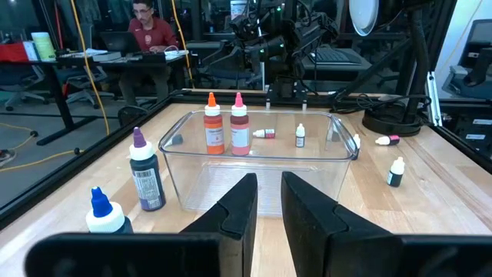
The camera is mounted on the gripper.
Q1. If the rule is 'grab the small bottle @ (212,118) unless it is closer to the camera than the white cap @ (106,224)', should the small bottle @ (212,118) be grabbed?
A1. Yes.

Q2. Sweeping your gaze up the frame from its lower edge, which would you notice first, the white cap @ (106,224) or the small bottle @ (212,118)?
A2. The white cap.

Q3. Would the white cap @ (106,224) lead if the small bottle @ (212,118) and the white cap @ (106,224) got reeled in toward the camera together?
A3. Yes.

Q4. Shifting my gaze from the white cap @ (106,224) to the small bottle @ (212,118) in this shot, do my eyes move right or left?
A4. Right.

Q5. Suppose a half-photo thumbnail must include the white cap @ (106,224). Which half, left or right, should it show?
A5. Left.

